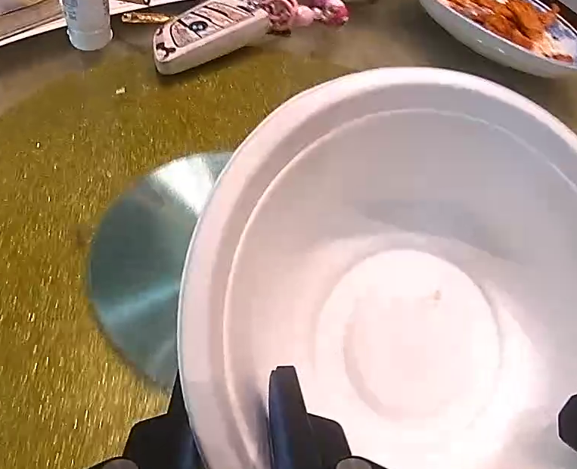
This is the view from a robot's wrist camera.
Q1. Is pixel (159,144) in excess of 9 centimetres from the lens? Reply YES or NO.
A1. YES

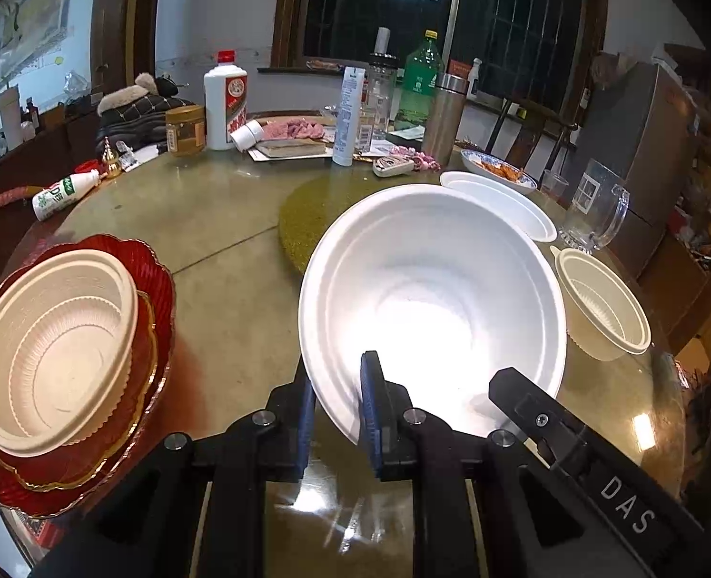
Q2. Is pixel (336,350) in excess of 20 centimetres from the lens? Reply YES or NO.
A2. NO

